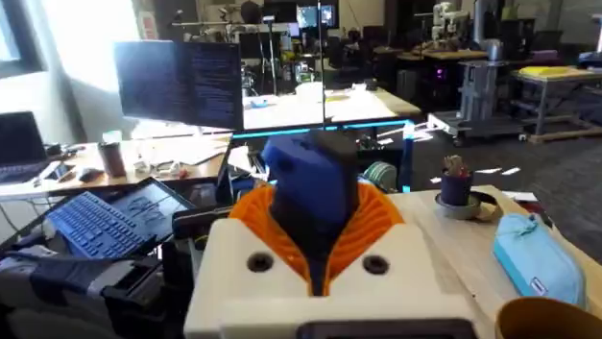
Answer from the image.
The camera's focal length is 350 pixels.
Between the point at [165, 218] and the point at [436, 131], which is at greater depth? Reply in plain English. Farther: the point at [436, 131]
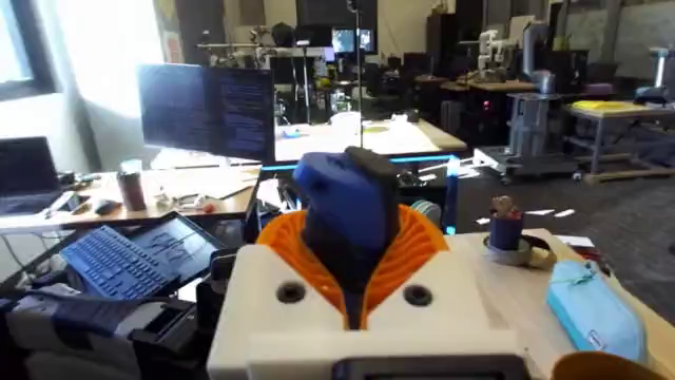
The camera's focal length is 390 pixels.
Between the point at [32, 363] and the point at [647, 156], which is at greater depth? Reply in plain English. Farther: the point at [647, 156]
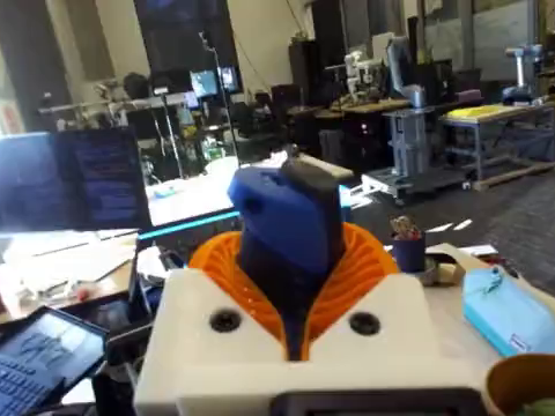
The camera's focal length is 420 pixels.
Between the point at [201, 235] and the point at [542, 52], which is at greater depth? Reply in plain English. Farther: the point at [542, 52]
